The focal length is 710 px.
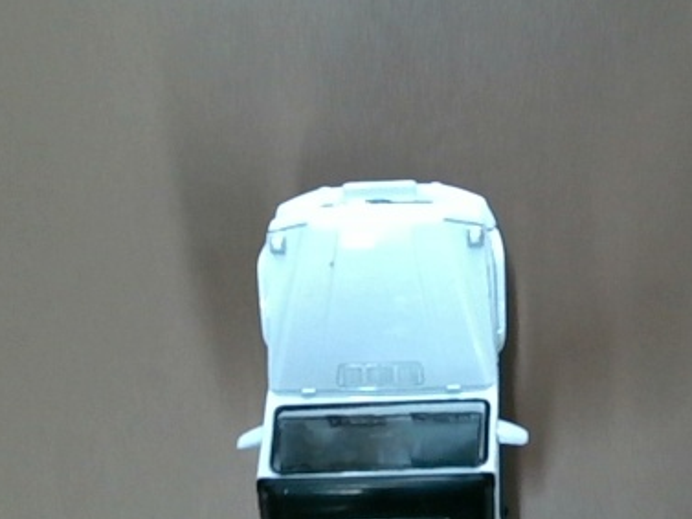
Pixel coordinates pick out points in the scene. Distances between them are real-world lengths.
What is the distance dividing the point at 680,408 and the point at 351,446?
0.271 feet

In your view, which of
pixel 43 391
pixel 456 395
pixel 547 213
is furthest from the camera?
pixel 43 391

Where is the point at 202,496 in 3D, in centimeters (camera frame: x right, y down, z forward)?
(-3.6, 6.0, 18.1)

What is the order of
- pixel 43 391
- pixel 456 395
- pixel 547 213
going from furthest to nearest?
1. pixel 43 391
2. pixel 547 213
3. pixel 456 395

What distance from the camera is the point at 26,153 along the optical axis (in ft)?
0.579

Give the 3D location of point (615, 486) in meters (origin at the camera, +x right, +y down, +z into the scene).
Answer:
(0.066, 0.056, 0.164)

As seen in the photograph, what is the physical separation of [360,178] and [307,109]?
0.020 meters

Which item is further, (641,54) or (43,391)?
(43,391)

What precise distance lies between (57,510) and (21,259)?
65mm

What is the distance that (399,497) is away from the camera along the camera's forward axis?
12.7cm

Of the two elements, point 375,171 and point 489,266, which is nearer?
point 489,266

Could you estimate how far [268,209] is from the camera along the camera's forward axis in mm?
169

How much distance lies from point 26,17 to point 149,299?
2.70 inches

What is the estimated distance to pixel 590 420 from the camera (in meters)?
0.163

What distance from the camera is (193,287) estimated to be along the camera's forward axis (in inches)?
6.87

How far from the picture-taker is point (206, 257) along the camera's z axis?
0.568 feet

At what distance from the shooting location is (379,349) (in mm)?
140

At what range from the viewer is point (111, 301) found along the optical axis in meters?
0.178

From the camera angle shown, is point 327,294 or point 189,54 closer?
point 327,294

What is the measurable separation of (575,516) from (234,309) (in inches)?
3.84

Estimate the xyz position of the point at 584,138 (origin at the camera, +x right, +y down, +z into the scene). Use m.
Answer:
(0.053, -0.027, 0.155)

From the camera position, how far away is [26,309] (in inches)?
7.16

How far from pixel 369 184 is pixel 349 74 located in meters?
0.025
